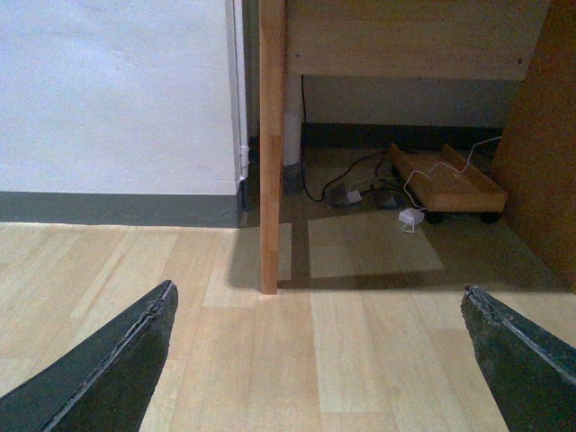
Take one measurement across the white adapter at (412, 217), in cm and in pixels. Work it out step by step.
Real size ~ 6.6 cm
Edges: (402, 210), (420, 222)
Size in pixels = sqrt((420 - 402)**2 + (222 - 210)**2) = 22 px
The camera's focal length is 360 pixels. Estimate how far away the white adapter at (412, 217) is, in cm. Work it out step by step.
Depth = focal length * real size / size in pixels = 360 * 6.6 / 22 = 108.0 cm
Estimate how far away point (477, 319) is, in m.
0.091
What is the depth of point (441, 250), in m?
1.015
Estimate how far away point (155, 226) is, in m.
1.093
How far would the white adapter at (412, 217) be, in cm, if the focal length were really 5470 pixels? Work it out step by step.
Depth = focal length * real size / size in pixels = 5470 * 6.6 / 22 = 1641.0 cm
